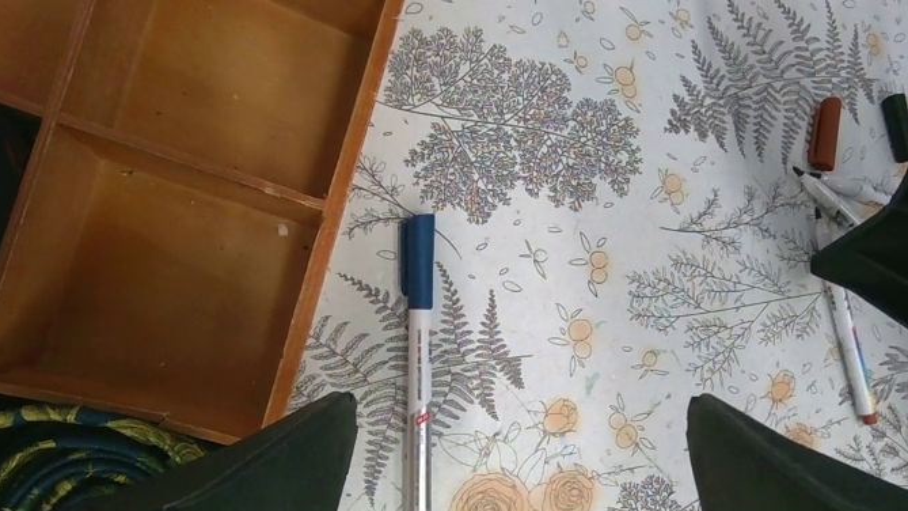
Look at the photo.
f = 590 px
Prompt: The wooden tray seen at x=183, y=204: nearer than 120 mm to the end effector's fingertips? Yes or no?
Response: no

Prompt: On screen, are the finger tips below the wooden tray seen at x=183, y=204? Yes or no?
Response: yes

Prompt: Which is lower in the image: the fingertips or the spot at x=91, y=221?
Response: the fingertips

